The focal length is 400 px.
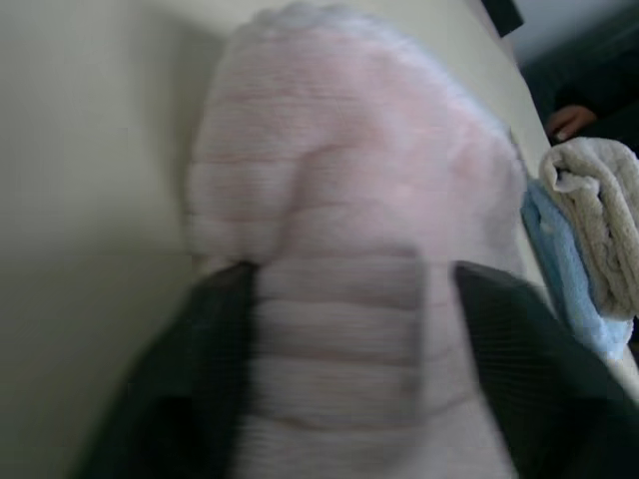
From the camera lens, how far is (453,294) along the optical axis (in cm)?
9.5

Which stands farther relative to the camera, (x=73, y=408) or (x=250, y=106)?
(x=250, y=106)

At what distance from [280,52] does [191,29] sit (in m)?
0.028

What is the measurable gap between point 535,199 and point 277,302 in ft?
1.044

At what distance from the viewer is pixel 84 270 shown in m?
0.076

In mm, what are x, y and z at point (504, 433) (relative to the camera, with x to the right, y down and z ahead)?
(36, 37, 75)

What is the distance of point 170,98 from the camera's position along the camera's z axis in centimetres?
9.7

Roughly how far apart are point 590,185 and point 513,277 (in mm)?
286

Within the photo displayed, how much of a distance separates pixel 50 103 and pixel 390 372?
3.52 inches

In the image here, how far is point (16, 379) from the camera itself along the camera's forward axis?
64 millimetres

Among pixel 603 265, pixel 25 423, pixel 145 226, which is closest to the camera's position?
pixel 25 423

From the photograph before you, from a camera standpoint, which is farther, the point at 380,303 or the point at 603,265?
the point at 603,265

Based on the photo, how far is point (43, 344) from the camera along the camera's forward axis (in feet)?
0.223

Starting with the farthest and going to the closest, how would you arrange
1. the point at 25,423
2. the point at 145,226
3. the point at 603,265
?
the point at 603,265 > the point at 145,226 > the point at 25,423

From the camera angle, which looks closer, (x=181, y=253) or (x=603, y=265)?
(x=181, y=253)

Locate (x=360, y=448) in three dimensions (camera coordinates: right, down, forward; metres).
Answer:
(0.008, 0.041, 0.077)

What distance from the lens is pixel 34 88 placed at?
78 mm

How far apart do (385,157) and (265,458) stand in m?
0.074

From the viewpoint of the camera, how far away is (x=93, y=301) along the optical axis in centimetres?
7.5

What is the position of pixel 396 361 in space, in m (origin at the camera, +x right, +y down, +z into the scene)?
(0.016, 0.026, 0.084)

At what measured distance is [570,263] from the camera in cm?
32.0

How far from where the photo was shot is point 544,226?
1.093 ft
